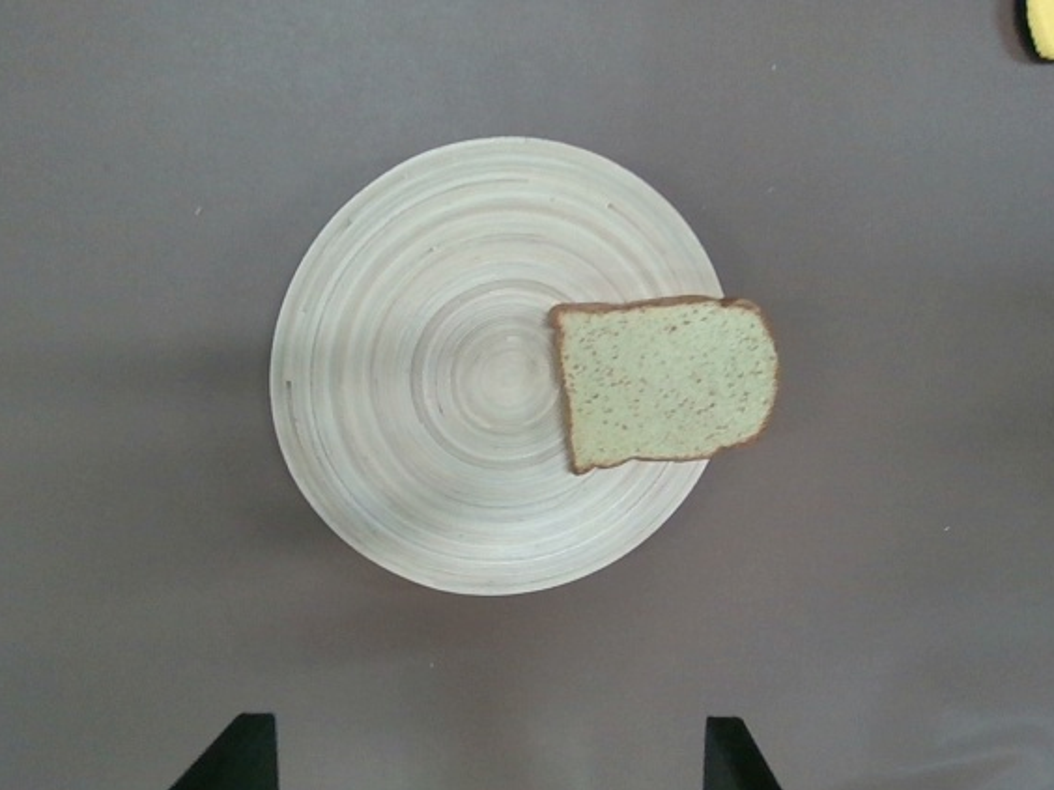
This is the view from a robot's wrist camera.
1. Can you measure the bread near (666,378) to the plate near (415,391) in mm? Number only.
165
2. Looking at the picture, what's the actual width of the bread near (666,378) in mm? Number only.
138
